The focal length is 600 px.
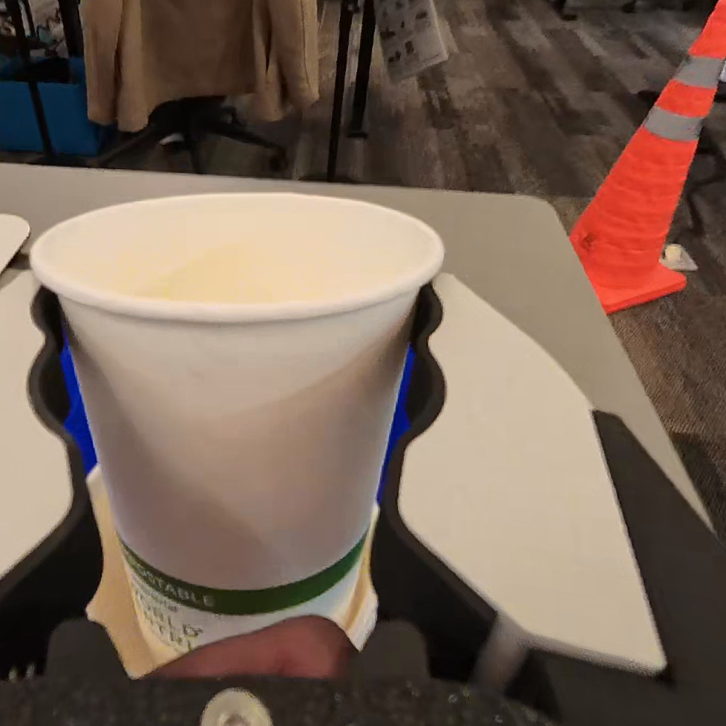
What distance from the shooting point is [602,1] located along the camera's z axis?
408.5cm

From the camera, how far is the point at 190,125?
1.904m

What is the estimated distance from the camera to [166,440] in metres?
0.107

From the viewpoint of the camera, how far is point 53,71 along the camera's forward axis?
78.71 inches

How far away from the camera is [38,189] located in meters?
0.527

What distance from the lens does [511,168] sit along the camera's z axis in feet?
7.345

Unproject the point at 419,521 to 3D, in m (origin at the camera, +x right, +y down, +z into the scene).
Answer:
(0.006, 0.018, 0.076)

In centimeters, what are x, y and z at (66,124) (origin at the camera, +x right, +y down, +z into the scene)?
(-107.1, -86.5, 192.8)

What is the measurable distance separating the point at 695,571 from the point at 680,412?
1.545 metres

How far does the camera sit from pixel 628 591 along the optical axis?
0.073 meters

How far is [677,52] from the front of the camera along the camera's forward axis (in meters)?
3.369

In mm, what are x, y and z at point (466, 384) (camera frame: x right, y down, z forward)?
(15, 3, 98)

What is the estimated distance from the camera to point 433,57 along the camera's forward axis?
2.022 meters

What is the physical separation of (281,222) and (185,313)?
6.4 centimetres

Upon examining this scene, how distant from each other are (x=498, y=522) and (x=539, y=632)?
0.044 feet

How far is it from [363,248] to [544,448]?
0.066 meters
